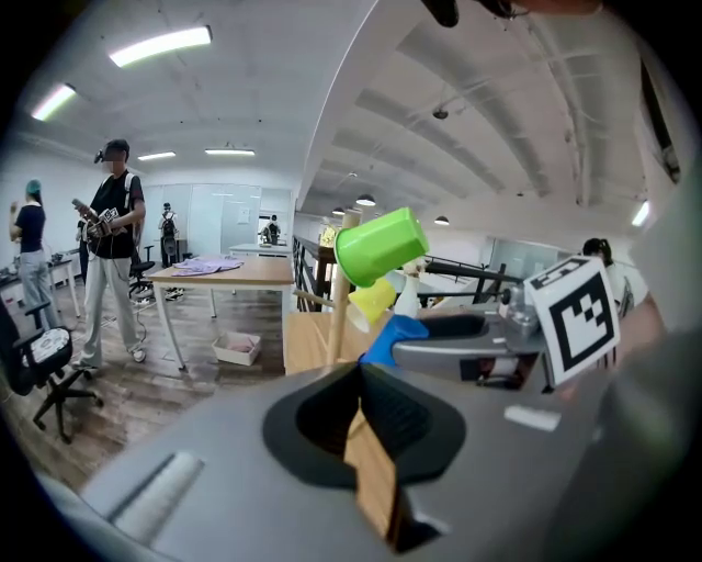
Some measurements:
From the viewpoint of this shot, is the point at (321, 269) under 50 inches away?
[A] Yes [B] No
A
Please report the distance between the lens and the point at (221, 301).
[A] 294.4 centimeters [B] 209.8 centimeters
B
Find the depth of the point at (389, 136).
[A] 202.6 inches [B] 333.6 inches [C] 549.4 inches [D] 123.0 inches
D
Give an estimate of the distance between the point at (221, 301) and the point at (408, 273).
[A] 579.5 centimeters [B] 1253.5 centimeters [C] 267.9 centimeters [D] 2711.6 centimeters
C
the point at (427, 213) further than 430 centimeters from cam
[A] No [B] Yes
B
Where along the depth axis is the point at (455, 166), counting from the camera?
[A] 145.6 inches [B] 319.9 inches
A
